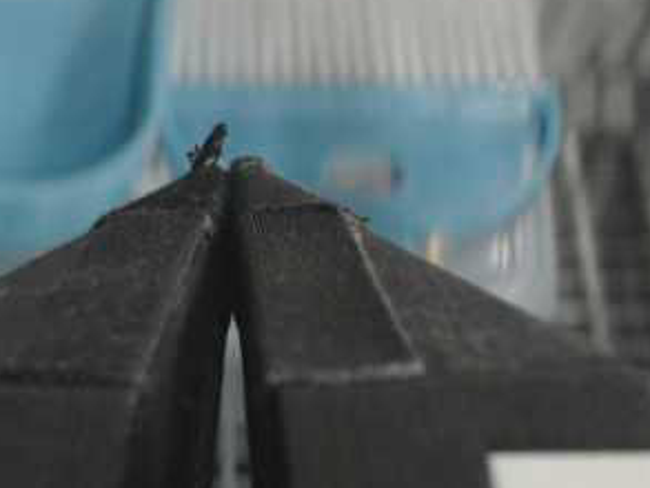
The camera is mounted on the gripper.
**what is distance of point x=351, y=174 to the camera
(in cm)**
43.6cm.

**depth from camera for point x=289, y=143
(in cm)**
44.2cm.

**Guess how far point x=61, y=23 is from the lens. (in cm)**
46.3cm.

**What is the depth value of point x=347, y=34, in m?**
0.473m.

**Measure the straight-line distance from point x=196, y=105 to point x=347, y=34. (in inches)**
2.4in.

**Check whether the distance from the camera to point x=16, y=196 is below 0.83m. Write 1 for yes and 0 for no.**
1

